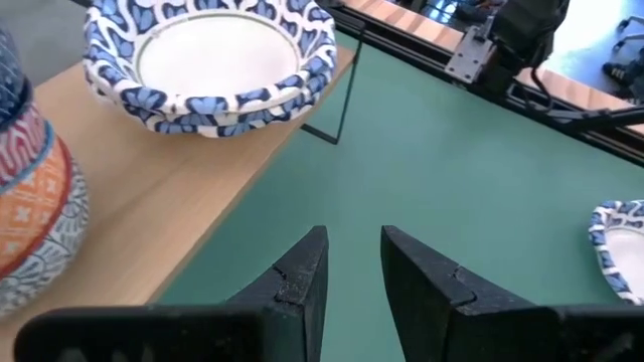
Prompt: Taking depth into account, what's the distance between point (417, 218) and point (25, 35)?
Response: 2142 mm

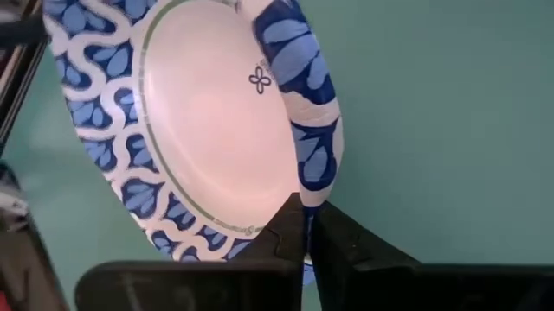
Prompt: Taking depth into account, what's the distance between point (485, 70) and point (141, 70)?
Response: 186 mm

